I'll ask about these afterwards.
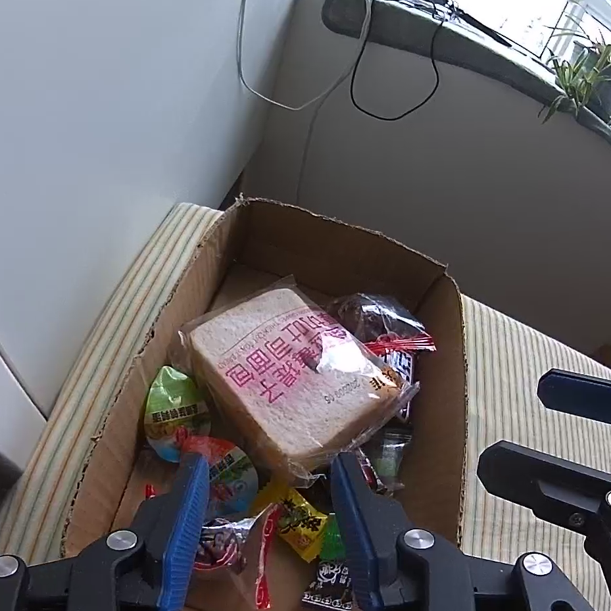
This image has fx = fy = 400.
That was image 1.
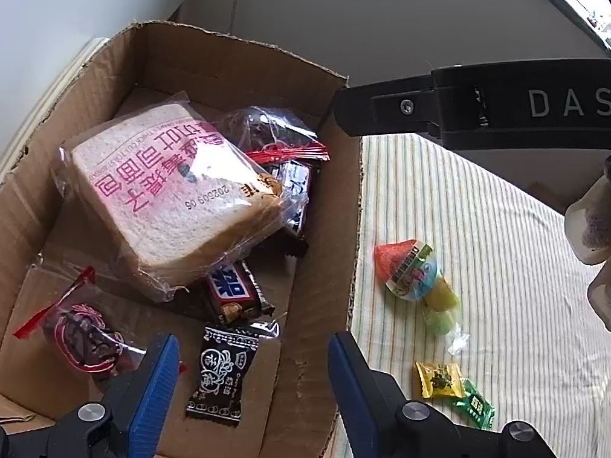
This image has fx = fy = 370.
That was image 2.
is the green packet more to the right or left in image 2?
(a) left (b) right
b
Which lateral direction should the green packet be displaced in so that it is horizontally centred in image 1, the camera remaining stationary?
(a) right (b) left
a
